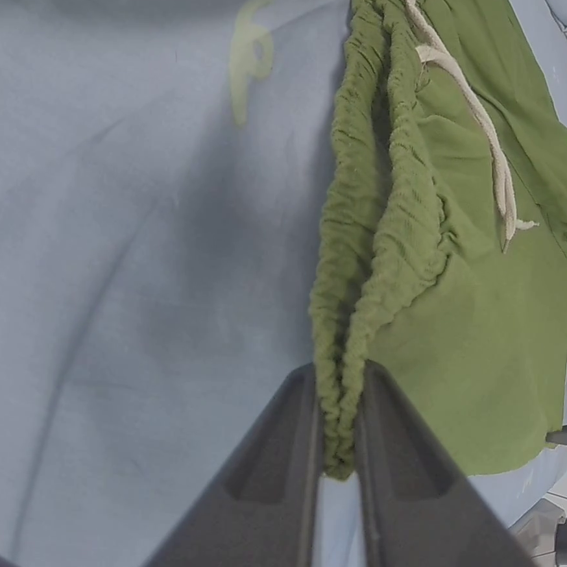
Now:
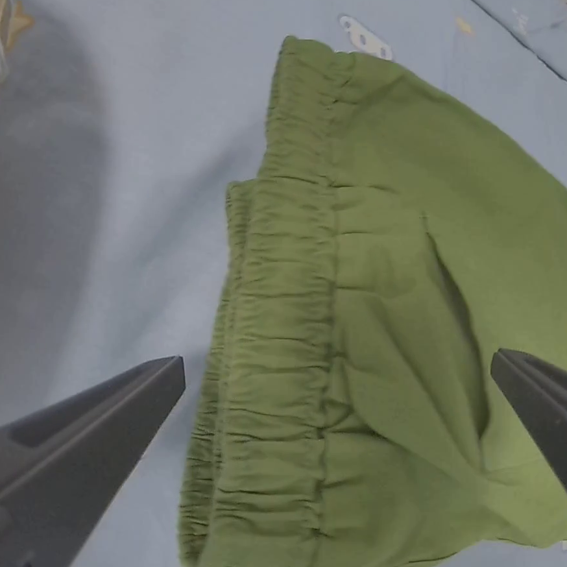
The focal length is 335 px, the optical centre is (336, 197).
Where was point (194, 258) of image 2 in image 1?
out of view
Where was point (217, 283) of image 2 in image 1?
out of view
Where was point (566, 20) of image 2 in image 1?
out of view
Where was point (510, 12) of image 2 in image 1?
out of view
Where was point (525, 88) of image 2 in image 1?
out of view
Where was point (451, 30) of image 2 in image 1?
out of view
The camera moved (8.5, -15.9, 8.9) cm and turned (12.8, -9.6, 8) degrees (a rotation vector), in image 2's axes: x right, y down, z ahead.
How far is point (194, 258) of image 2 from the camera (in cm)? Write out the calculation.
Match in image 1: out of view, so can't triangulate
Estimated depth: about 12.5 cm
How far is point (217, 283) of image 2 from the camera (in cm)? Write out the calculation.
Match in image 1: out of view, so can't triangulate
Estimated depth: about 12.6 cm
